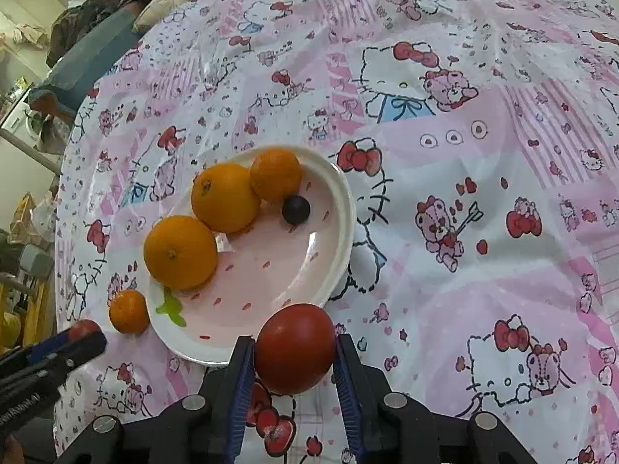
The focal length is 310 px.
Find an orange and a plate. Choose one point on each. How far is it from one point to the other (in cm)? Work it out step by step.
Orange: at (181, 251), depth ≈ 22.9 cm
Plate: at (274, 265), depth ≈ 24.5 cm
Offset across the image ≈ 7.4 cm
Depth offset = 24.5 - 22.9 = 1.6 cm
Distance = √(offset across the image² + depth offset²) = √(7.4² + 1.6²) = 7.6 cm
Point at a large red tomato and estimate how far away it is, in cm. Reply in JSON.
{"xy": [296, 343], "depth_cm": 10.7}
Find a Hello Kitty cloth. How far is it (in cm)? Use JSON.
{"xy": [511, 132], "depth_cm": 17.8}
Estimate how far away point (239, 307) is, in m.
0.242
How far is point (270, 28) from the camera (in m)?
0.382
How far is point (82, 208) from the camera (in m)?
0.394
